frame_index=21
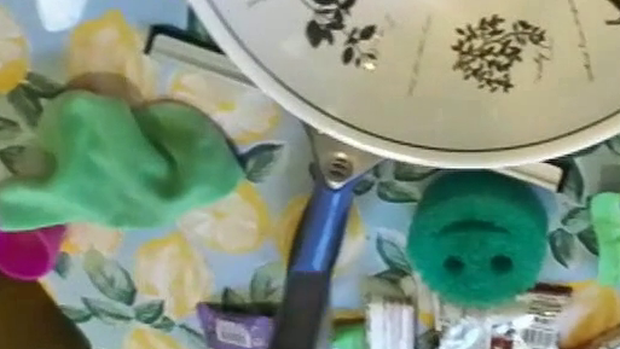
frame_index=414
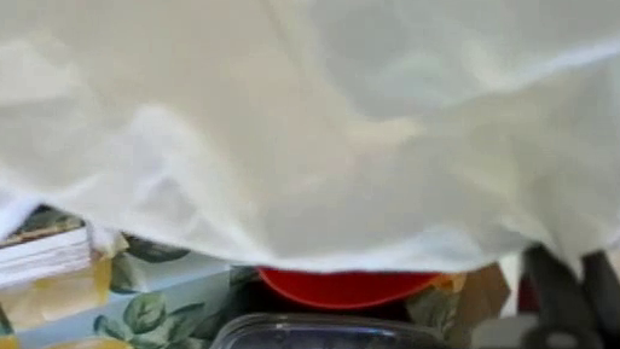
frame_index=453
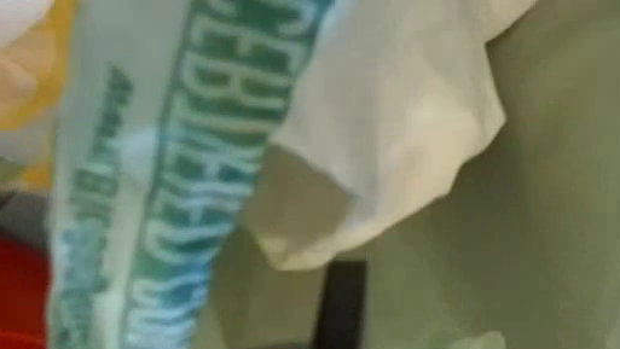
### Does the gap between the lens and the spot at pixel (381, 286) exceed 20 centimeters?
Yes

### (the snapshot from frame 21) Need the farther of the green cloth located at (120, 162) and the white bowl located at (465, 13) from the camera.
The green cloth

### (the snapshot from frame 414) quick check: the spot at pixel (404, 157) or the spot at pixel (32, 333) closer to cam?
The spot at pixel (404, 157)

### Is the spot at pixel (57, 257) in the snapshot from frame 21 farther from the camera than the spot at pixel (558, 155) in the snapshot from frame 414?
Yes

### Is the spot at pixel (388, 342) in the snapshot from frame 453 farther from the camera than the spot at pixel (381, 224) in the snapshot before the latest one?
Yes

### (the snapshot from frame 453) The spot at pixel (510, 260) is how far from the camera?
~28.5 centimeters

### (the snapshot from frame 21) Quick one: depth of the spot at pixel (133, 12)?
~61.4 centimeters

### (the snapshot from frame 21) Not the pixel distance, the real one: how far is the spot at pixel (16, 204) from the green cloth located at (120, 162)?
~8.5 centimeters

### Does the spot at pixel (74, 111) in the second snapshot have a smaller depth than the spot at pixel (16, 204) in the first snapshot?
Yes

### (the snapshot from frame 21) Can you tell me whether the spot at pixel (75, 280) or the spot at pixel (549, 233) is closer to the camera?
The spot at pixel (549, 233)

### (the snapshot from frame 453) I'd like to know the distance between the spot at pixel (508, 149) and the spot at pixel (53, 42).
~17.0 centimeters

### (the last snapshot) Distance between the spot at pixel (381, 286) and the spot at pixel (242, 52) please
~14.7 centimeters

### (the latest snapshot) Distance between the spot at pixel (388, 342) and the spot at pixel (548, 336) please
~6.0 centimeters

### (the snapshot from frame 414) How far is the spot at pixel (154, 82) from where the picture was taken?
~15.0 centimeters

